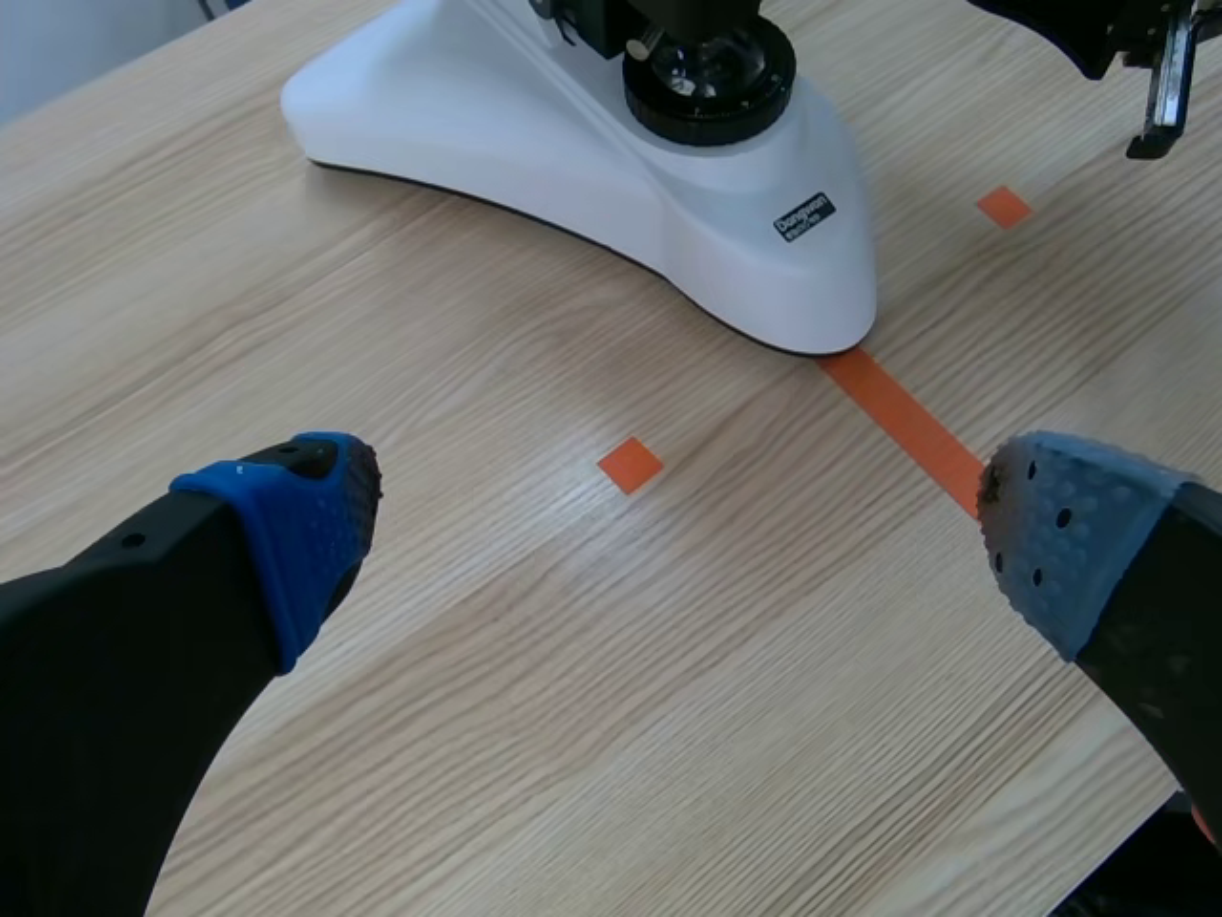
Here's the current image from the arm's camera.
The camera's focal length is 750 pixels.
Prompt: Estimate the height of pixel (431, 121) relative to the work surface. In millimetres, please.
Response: 49 mm

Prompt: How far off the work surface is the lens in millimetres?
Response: 278 mm

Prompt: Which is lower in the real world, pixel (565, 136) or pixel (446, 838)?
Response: pixel (446, 838)

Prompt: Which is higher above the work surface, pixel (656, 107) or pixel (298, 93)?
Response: pixel (656, 107)

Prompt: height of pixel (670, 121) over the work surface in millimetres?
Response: 80 mm

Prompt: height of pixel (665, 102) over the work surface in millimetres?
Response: 83 mm

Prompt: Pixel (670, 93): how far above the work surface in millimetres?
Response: 84 mm

